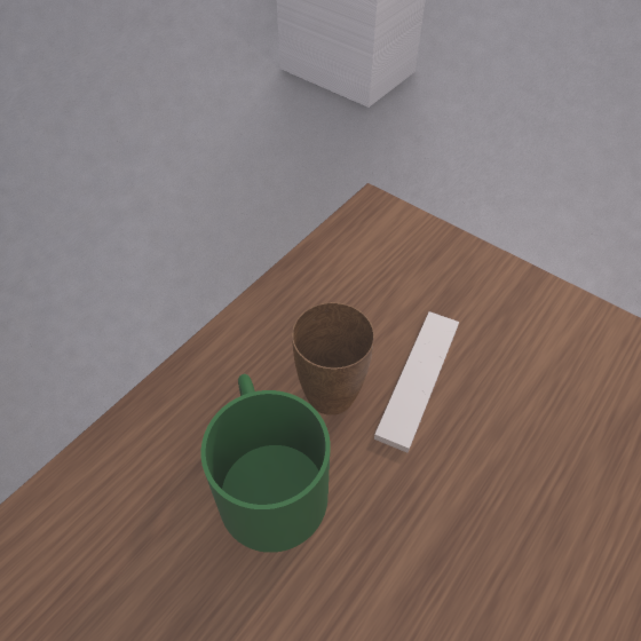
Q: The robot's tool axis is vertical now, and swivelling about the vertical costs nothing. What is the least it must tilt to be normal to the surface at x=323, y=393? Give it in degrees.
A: 84
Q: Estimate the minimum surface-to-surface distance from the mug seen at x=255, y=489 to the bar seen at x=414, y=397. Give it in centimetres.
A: 5
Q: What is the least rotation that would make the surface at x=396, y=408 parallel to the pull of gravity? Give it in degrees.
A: 90
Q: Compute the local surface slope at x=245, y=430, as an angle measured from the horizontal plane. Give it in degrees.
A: 90
